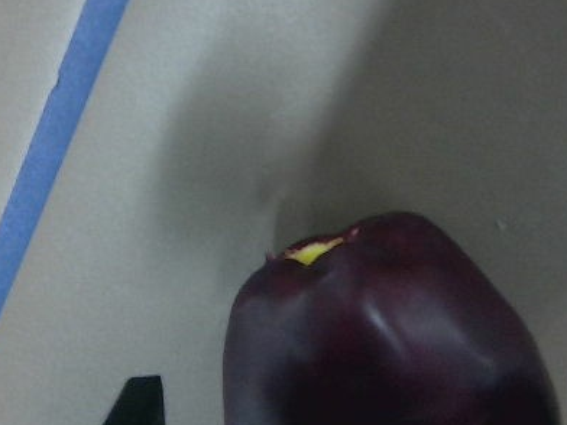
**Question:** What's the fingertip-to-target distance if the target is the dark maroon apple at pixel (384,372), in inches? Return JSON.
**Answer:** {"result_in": 0.3}

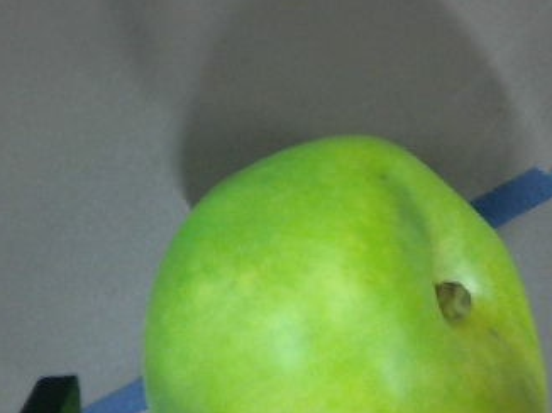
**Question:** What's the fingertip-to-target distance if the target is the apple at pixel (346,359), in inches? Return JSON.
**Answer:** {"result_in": 1.2}

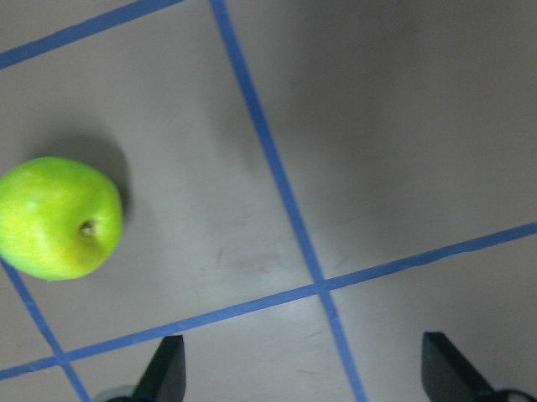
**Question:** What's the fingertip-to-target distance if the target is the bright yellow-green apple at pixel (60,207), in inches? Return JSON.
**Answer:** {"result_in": 7.0}

